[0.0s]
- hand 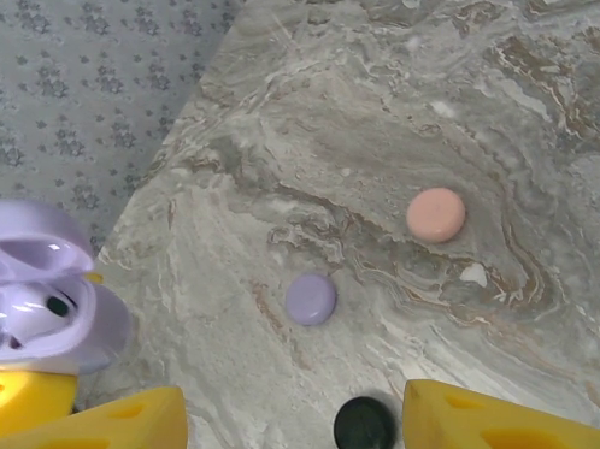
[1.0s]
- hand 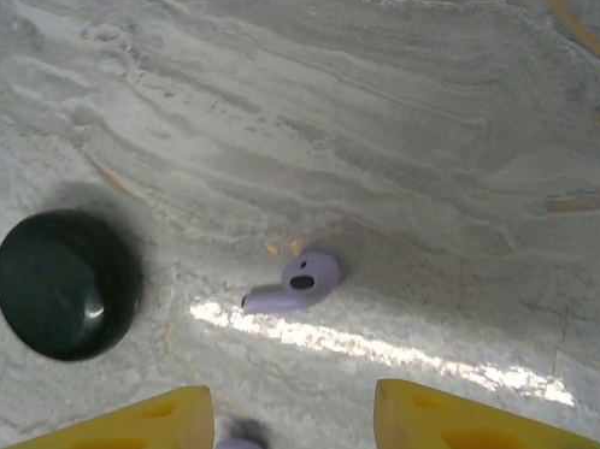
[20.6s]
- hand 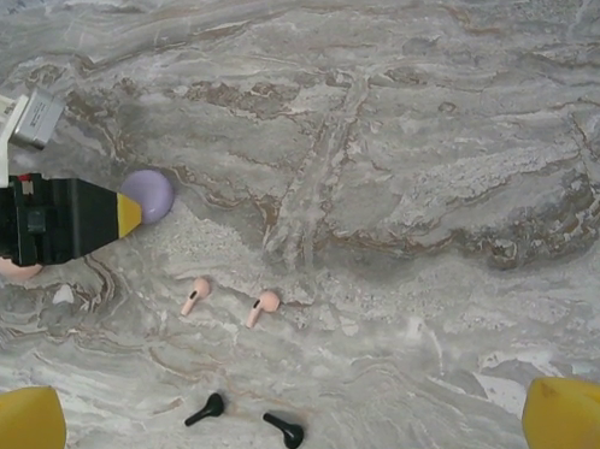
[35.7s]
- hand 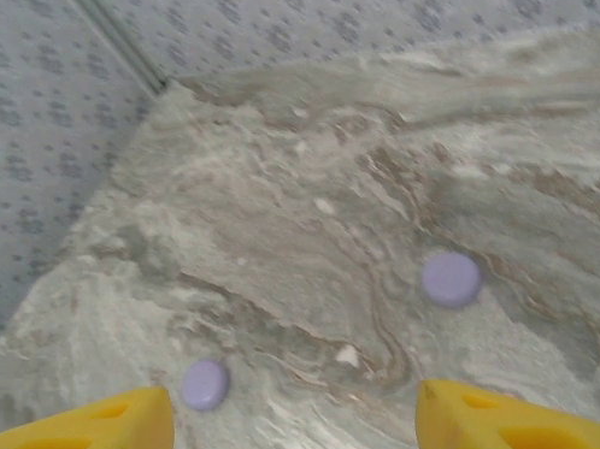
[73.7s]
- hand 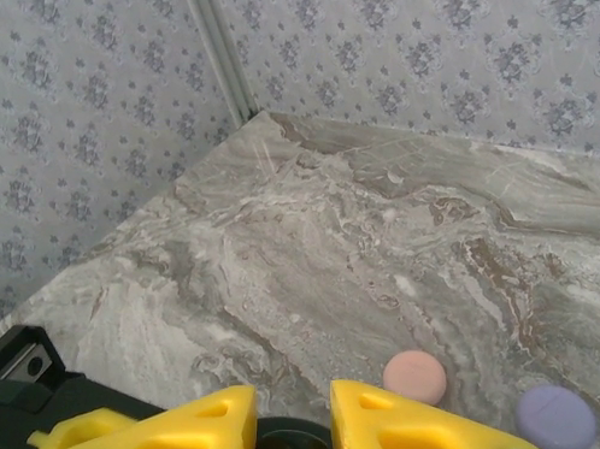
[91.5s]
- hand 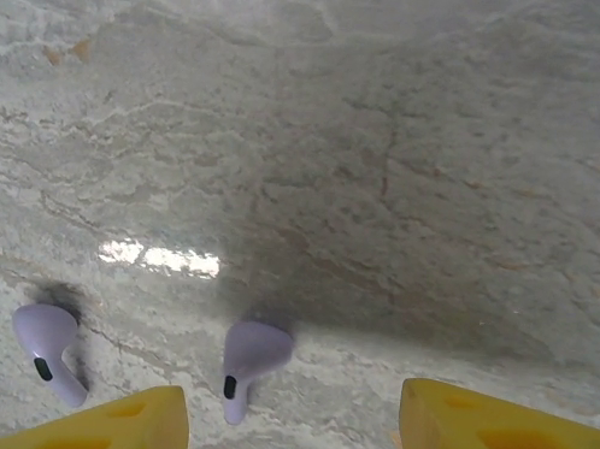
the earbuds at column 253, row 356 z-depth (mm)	112
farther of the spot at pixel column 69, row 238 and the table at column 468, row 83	spot at pixel column 69, row 238
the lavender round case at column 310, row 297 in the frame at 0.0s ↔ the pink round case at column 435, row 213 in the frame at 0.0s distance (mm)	133
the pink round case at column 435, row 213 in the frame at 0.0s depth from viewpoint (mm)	399
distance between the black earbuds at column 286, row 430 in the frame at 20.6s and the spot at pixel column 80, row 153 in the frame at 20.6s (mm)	350
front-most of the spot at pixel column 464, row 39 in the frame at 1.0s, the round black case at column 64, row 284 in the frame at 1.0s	spot at pixel column 464, row 39 in the frame at 1.0s
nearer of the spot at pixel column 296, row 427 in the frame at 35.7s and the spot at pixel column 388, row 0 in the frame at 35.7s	spot at pixel column 296, row 427 in the frame at 35.7s
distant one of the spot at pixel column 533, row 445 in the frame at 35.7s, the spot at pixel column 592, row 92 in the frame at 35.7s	spot at pixel column 592, row 92 in the frame at 35.7s
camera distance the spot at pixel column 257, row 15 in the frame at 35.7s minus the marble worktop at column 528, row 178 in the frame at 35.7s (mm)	255
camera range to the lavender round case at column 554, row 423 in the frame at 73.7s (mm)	322
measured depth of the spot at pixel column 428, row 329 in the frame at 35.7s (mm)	405
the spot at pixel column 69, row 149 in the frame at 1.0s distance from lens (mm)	152
